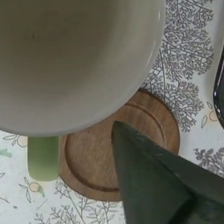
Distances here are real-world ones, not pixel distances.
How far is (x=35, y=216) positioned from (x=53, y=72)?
0.160 m

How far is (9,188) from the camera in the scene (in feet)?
0.836

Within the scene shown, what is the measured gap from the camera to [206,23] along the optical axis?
23.4cm

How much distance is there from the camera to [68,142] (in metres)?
0.243

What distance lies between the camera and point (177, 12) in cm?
22.8

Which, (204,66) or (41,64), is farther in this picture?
(204,66)

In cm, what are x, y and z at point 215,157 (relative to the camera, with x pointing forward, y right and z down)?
(27.5, 7.3, 3.3)

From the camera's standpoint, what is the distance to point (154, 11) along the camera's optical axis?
11.6 cm

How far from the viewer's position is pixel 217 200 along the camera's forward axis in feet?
0.235

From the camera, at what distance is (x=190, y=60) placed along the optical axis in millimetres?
242

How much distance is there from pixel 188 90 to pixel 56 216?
0.445ft

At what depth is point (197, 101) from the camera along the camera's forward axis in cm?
25.5

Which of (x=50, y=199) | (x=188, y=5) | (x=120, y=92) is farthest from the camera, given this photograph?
(x=50, y=199)

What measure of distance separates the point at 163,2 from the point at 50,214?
0.203m

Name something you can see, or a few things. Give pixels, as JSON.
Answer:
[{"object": "green cup", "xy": [39, 11]}]

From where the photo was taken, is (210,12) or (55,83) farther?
(210,12)

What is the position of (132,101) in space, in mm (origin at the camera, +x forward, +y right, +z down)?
(238, 12, -7)
